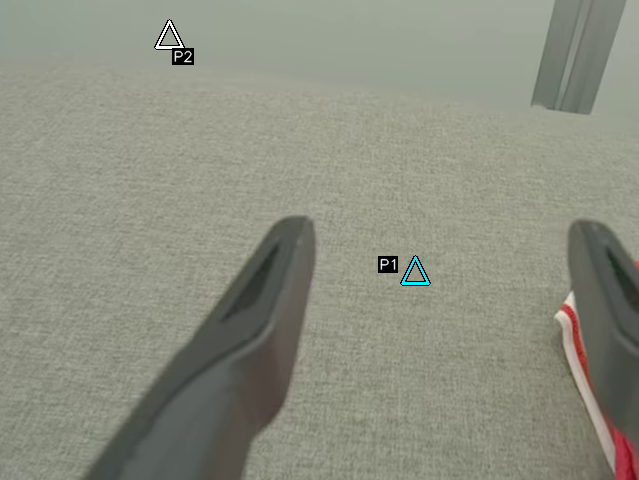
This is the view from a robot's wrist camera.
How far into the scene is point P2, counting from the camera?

I'd estimate 772 mm.

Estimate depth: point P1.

278 mm, roughly.

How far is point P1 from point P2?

Estimated: 599 mm.

